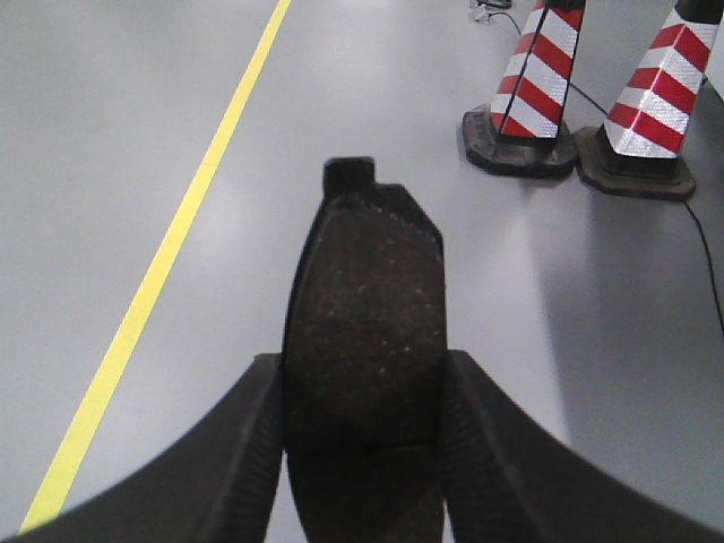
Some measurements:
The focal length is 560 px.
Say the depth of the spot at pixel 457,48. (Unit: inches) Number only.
97

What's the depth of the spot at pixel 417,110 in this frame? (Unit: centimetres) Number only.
206

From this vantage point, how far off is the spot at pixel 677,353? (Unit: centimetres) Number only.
136

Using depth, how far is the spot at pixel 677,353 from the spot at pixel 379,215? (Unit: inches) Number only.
58

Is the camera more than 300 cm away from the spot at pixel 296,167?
No

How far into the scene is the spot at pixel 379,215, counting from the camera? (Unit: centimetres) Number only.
13

